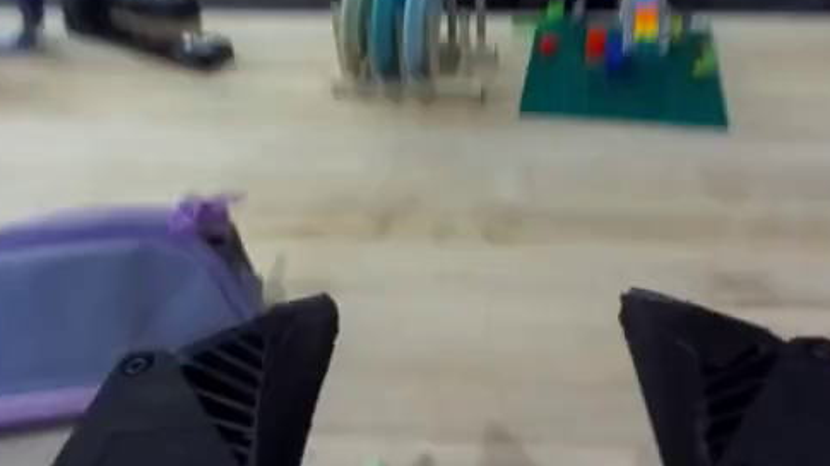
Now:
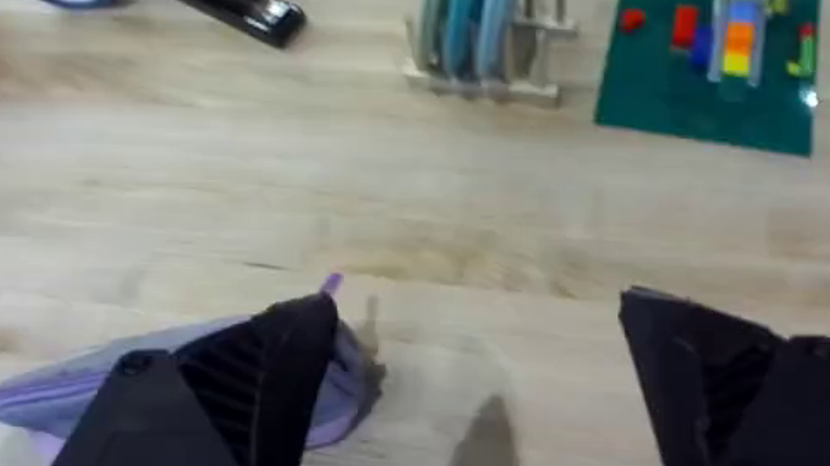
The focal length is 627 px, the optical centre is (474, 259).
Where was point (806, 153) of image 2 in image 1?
[724, 125]
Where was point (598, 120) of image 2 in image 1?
[523, 110]
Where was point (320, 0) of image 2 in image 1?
[251, 42]
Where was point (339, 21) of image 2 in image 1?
[266, 54]
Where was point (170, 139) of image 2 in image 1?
[76, 144]
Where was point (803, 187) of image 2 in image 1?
[727, 150]
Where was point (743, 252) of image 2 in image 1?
[682, 201]
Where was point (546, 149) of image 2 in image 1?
[475, 135]
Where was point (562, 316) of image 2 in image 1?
[502, 264]
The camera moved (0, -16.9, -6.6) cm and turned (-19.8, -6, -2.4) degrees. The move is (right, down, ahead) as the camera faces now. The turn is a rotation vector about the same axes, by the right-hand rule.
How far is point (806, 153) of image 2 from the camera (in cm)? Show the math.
In image 1: (724, 125)
Lens distortion: small
With the camera's turn undone = (724, 125) rotated by (19.8, 6, 2.4) degrees = (862, -131)
Disparity in y = -131 - 153 = -284 px
Pixels from centre = -131 - 259 = -390 px
Depth = (focal length * move down - pixels from centre * move ahead) / disparity = (627 * (-16.9) - (-390) * (-6.6)) / (-284) = (-10596.3 - 2574) / (-284) = -13170.3 / (-284) = 46.4 cm
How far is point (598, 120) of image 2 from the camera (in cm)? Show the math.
In image 1: (523, 110)
Lens distortion: small
With the camera's turn undone = (523, 110) rotated by (19.8, 6, 2.4) degrees = (617, -151)
Disparity in y = -151 - 120 = -271 px
Pixels from centre = -151 - 259 = -410 px
Depth = (focal length * move down - pixels from centre * move ahead) / disparity = (627 * (-16.9) - (-410) * (-6.6)) / (-271) = (-10596.3 - 2706) / (-271) = -13302.3 / (-271) = 49.1 cm
